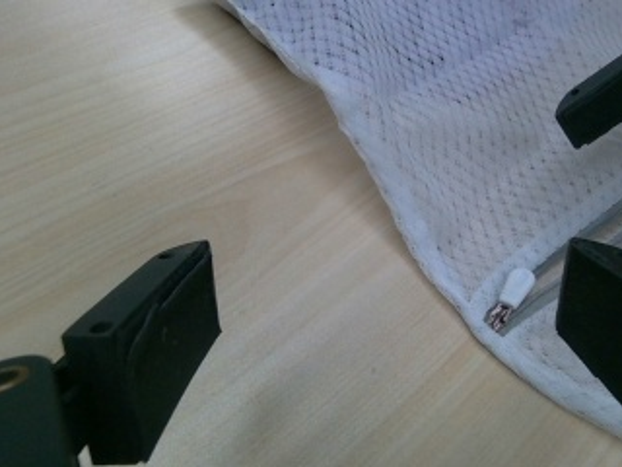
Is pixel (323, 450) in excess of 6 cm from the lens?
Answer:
yes
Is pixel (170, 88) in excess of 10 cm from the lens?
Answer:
yes
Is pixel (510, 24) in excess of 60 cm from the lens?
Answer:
no
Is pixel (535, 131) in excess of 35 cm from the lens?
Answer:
no
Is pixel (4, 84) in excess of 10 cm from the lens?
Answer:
yes
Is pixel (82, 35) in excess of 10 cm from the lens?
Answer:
yes
